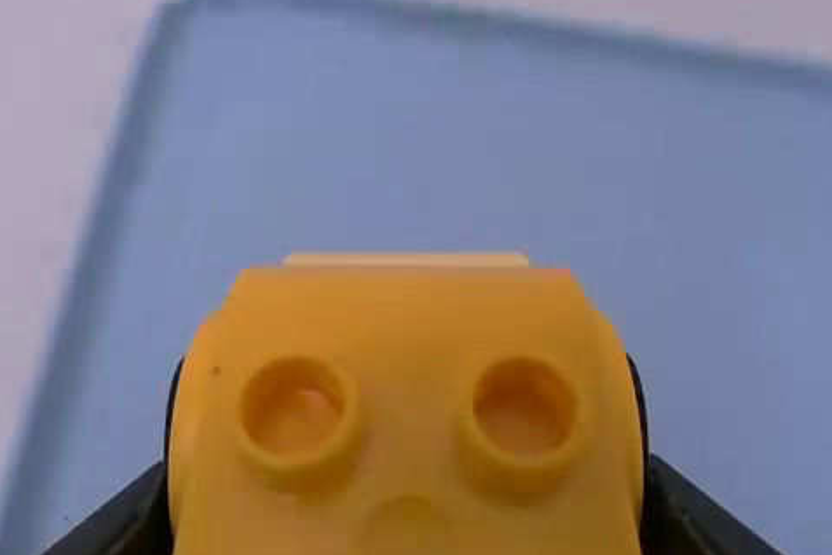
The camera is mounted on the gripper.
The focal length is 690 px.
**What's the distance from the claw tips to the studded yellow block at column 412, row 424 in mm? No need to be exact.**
28 mm.

